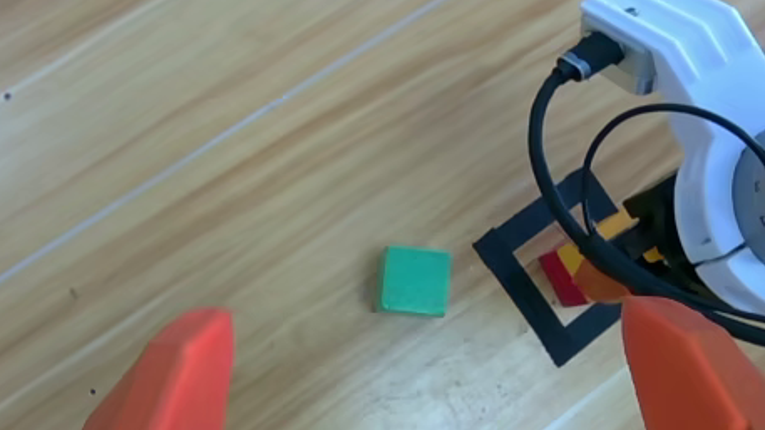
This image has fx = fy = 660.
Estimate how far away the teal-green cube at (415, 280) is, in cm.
40.8
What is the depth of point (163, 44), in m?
0.434
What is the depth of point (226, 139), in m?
0.434
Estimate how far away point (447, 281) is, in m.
0.403
